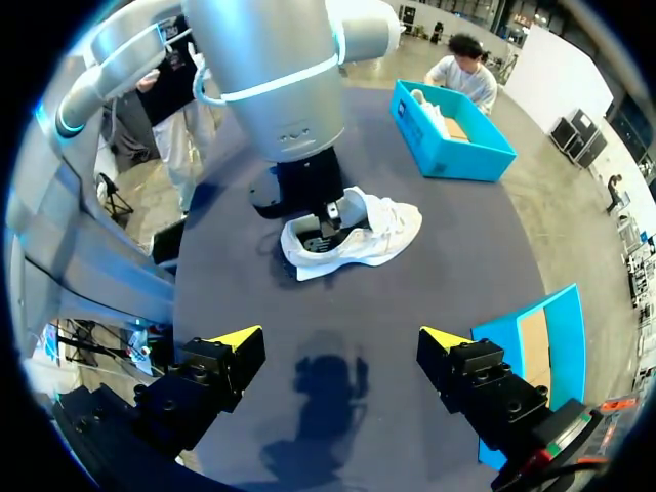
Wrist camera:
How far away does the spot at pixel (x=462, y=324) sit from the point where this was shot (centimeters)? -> It's roughly 39.0 cm from the lens.
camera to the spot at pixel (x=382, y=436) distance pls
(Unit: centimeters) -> Around 29.5 cm.
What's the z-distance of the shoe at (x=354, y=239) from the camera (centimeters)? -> About 34.1 cm from the camera.
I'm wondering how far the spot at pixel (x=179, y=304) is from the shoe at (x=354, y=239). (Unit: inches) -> The distance is about 15.9 in.
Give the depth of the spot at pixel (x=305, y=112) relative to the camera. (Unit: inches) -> I'd say 5.2 in.
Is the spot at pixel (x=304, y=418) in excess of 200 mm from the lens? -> Yes
